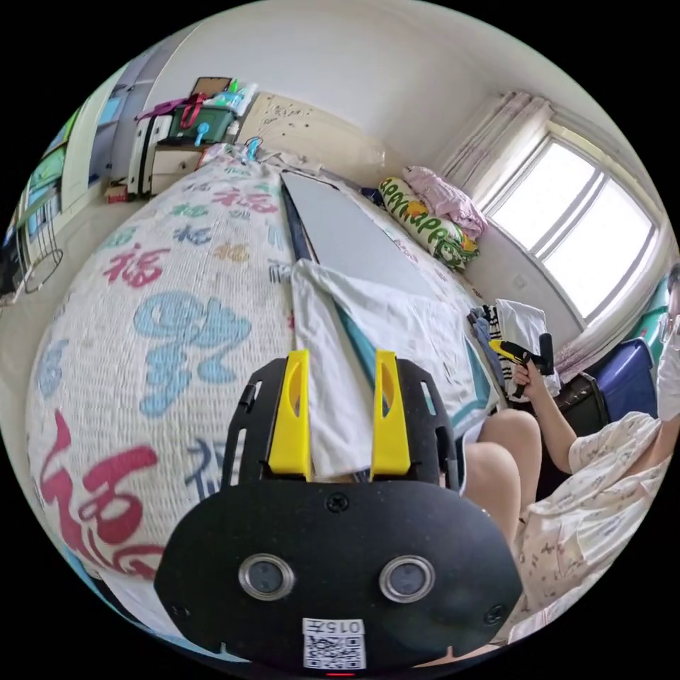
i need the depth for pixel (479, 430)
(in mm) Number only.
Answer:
431
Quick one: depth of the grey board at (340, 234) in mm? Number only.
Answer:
743
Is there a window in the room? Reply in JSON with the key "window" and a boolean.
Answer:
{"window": true}
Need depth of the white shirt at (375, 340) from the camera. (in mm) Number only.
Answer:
451
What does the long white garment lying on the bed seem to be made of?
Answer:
It seems to be made of soft fabric.
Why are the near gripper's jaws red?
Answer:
The near gripper's jaws are actually yellow, not red.
